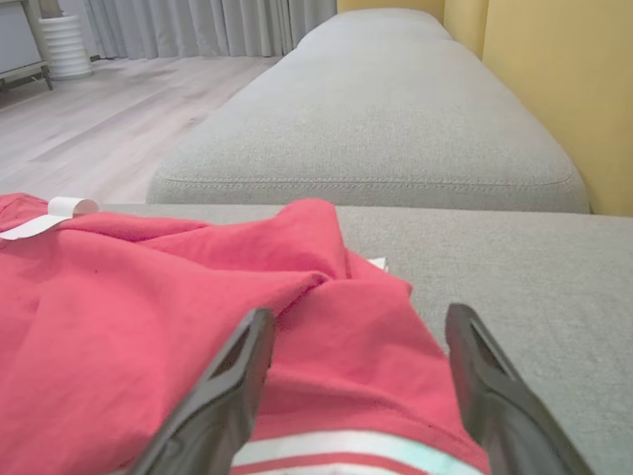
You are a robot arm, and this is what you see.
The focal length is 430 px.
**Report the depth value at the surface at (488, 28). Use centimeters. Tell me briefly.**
Around 129.3 cm.

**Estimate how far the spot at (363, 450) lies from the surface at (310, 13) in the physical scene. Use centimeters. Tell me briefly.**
Close to 358.8 cm.

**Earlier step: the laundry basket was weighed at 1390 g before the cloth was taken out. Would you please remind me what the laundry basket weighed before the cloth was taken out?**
The laundry basket weighed 1390 g.

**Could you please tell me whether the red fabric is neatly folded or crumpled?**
Crumpled

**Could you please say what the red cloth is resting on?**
A grey upholstered sofa seat

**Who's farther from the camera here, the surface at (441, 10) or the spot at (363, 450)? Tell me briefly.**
The surface at (441, 10) sits farther back.

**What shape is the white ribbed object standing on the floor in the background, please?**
Roughly cylindrical

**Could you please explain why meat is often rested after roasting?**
Resting lets the juices redistribute so that less is lost when the meat is cut.

